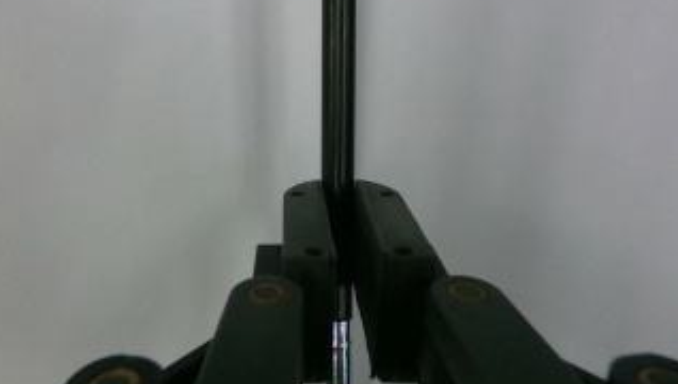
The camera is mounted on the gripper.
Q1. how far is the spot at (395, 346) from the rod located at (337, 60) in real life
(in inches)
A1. 2.1 in

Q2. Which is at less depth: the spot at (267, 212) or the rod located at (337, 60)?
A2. the rod located at (337, 60)

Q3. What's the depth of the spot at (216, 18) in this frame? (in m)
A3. 0.126 m

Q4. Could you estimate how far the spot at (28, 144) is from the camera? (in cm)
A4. 12.0 cm

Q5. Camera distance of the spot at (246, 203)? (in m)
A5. 0.128 m

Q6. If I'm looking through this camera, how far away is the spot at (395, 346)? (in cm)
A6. 7.4 cm

